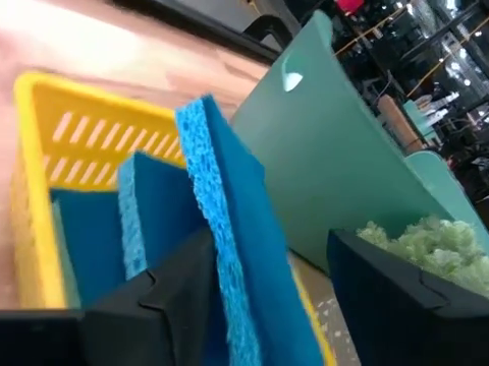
Q: Is moving up or moving down in the wrist cam view what aims the gripper at the small yellow bin at column 41, row 174?
A: up
Q: Compute the depth of the small yellow bin at column 41, row 174 in camera coordinates. Measure in metres.
A: 0.100
Q: Sideways adjustment for the small yellow bin at column 41, row 174? Measure in metres.
A: 0.072 left
